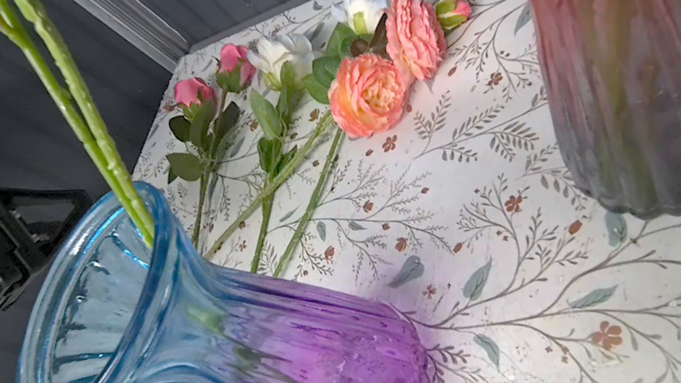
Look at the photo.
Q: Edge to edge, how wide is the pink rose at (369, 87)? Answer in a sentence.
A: Width-wise, the pink rose at (369, 87) comes in at 6.8 centimeters.
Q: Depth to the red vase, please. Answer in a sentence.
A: The scene depth at the red vase is 20.1 centimeters.
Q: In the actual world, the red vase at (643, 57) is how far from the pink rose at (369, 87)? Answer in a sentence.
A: The 3D distance between the red vase at (643, 57) and the pink rose at (369, 87) comes to 26.0 centimeters.
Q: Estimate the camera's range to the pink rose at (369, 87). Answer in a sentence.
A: The distance from the camera to the pink rose at (369, 87) is 43.1 centimeters.
